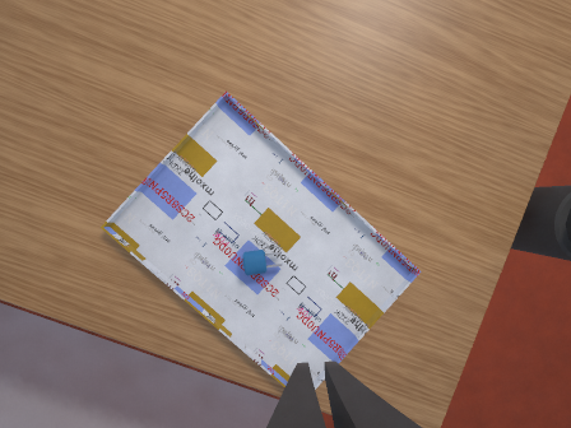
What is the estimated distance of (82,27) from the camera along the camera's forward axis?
0.378m

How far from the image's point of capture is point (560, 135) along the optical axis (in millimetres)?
1089

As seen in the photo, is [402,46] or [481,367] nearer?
[402,46]

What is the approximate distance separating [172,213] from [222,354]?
0.166 m

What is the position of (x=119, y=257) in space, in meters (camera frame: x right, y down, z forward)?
(-0.180, 0.048, 0.389)

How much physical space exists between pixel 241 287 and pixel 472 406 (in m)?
1.098

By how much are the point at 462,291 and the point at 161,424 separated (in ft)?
2.424

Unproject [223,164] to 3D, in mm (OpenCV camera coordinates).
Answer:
(-67, -53, 386)

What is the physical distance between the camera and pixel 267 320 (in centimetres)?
39.5

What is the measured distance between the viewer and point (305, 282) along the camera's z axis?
39.4 cm

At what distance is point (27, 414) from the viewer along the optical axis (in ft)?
2.317

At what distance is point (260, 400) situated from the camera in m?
1.049

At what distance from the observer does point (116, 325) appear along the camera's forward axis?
0.392 m

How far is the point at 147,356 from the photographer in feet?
3.474

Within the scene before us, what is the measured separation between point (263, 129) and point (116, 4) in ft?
0.669

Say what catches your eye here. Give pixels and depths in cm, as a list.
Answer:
- plug (256,261): 36.7 cm
- tray (270,210): 39.0 cm

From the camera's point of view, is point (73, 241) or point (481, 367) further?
point (481, 367)
